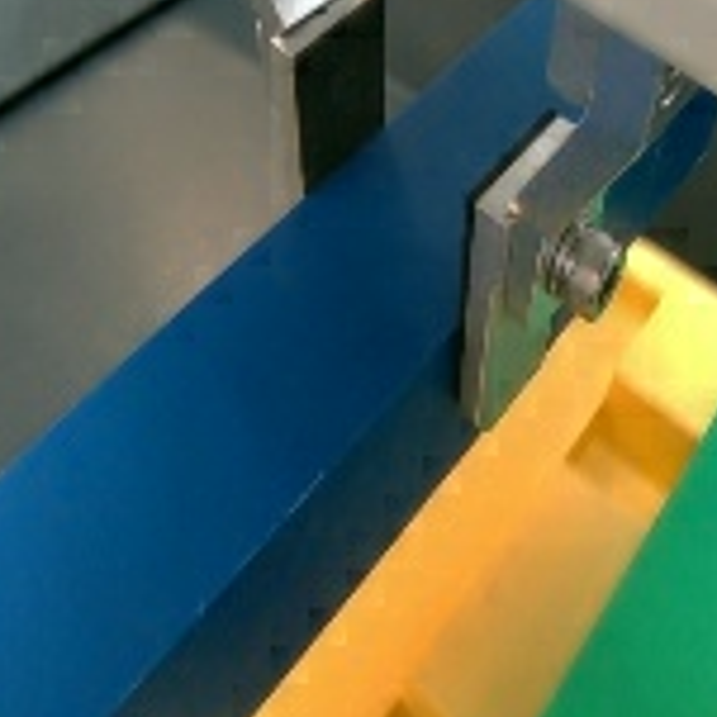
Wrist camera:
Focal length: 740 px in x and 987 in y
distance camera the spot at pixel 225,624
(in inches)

Looks like 4.2 inches.

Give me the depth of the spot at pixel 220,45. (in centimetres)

Roughly 43.4 centimetres.

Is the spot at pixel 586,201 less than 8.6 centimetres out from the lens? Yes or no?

No.

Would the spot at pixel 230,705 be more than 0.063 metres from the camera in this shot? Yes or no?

Yes.

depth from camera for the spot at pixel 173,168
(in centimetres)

Close to 37.8 centimetres.

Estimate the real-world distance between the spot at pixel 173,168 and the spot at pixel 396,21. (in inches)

About 5.5 inches, straight-line.

